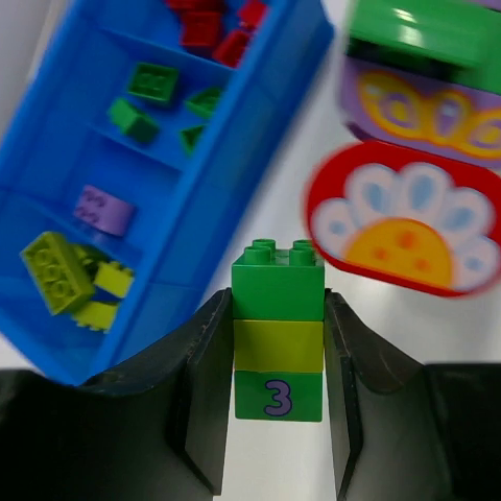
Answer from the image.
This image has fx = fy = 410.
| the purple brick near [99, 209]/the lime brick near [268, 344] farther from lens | the purple brick |
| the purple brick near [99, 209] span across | 0.032 metres |
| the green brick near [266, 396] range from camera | 0.145 metres |
